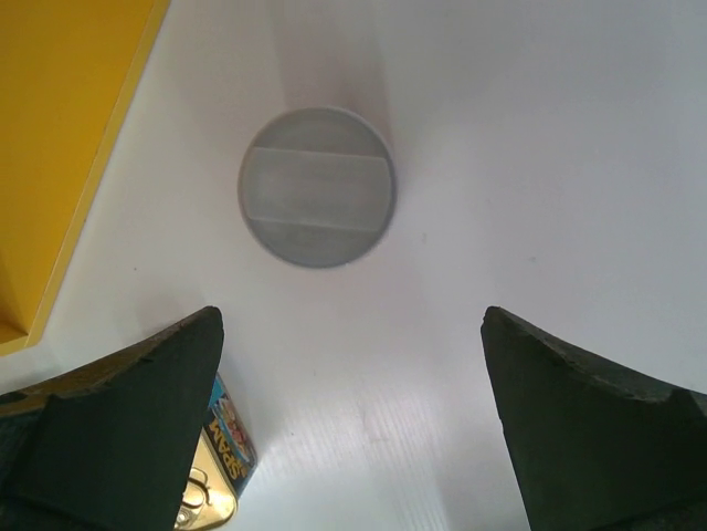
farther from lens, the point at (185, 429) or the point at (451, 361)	The point at (451, 361).
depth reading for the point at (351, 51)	28.2 centimetres.
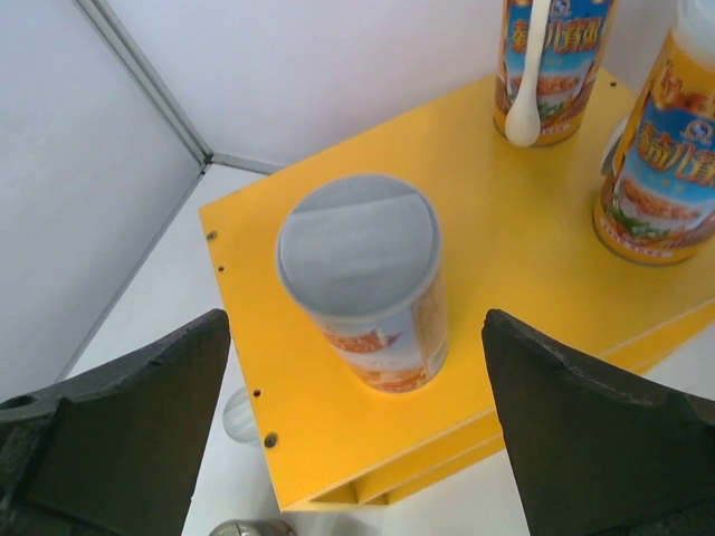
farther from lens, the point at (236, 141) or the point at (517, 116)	The point at (236, 141).
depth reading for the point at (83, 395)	7.8 centimetres.
